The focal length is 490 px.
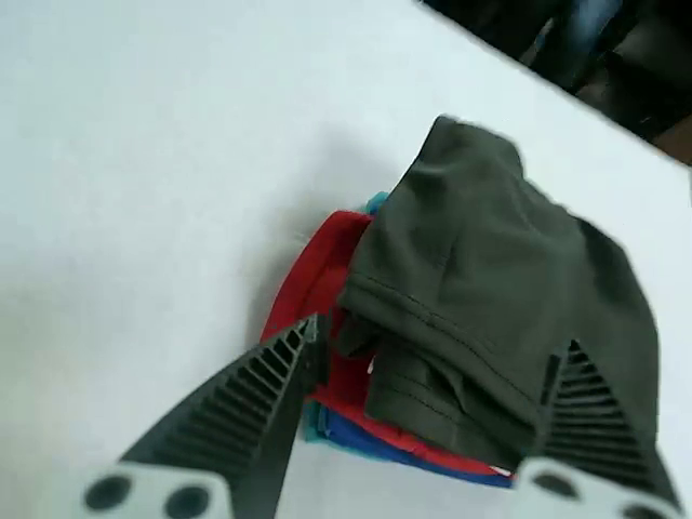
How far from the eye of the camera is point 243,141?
0.317 meters

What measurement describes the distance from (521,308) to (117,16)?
0.995 feet

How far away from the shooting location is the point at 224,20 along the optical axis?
1.138 ft

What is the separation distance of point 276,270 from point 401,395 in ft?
0.394

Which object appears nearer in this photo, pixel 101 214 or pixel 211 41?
pixel 101 214

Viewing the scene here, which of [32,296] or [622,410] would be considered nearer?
[622,410]

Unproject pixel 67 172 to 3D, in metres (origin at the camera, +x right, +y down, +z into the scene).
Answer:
(-0.157, -0.047, 0.265)

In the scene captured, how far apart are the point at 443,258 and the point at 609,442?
0.442 feet

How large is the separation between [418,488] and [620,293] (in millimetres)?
153

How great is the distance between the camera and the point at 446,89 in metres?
0.417

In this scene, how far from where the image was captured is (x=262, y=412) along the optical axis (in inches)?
3.79

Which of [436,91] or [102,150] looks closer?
[102,150]

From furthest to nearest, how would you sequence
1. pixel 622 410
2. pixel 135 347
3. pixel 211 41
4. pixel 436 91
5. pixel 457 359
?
pixel 436 91
pixel 211 41
pixel 135 347
pixel 457 359
pixel 622 410

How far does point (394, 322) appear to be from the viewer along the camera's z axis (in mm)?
207

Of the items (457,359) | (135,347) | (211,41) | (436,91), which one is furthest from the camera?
(436,91)

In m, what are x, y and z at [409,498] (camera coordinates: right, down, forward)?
(0.029, 0.131, 0.268)

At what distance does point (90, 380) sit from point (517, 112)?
0.396 m

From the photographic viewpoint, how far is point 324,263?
0.877ft

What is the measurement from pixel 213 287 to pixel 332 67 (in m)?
0.200

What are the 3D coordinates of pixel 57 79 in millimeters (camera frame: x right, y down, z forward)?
(-173, -104, 282)

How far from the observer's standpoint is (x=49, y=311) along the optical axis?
23.6 cm

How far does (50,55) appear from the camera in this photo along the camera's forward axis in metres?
0.285

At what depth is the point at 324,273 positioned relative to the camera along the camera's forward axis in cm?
26.4
